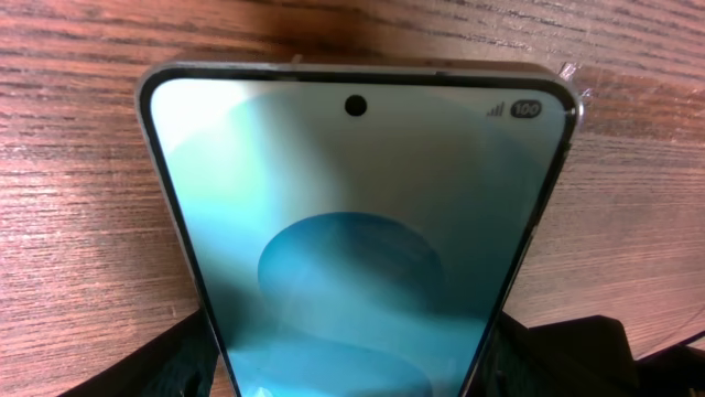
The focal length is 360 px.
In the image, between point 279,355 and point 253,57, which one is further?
point 279,355

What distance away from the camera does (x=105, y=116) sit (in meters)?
0.061

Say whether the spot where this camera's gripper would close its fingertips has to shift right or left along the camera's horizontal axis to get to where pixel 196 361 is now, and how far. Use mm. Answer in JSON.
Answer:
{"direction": "left", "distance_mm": 35}

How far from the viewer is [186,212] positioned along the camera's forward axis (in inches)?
2.53

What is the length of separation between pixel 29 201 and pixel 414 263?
2.89 inches

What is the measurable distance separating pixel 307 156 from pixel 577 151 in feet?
0.298

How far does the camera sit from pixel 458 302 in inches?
3.15

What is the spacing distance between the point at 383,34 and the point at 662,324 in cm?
29.5

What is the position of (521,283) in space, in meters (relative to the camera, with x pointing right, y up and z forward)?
(0.068, -0.034, 0.143)

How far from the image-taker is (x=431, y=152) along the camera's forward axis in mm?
59

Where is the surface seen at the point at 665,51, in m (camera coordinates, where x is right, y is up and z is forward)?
(0.085, 0.040, 0.097)

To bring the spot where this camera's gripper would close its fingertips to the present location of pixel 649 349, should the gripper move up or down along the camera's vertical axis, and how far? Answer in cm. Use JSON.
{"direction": "down", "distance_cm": 7.9}

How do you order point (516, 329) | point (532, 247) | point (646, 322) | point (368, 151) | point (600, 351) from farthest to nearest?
point (646, 322)
point (532, 247)
point (600, 351)
point (516, 329)
point (368, 151)

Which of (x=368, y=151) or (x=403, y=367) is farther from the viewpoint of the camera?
(x=403, y=367)

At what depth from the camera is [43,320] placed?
0.080m

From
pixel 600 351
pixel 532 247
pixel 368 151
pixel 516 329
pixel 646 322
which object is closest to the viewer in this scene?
pixel 368 151

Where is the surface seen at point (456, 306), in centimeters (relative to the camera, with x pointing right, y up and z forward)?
(2.3, -2.4, 8.0)

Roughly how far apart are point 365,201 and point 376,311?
30 mm

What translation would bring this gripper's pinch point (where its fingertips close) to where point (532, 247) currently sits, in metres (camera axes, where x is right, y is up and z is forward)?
(0.066, 0.016, 0.034)

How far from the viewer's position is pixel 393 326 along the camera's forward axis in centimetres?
8.4

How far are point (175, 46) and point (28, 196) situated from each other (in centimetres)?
3.9

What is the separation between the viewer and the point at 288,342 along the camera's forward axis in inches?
3.41

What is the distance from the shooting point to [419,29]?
0.071m

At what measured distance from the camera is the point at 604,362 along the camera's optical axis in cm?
9.9

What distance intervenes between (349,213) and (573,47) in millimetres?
70

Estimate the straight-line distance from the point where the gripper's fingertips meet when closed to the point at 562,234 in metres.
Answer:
0.089

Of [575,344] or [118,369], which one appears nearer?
[118,369]
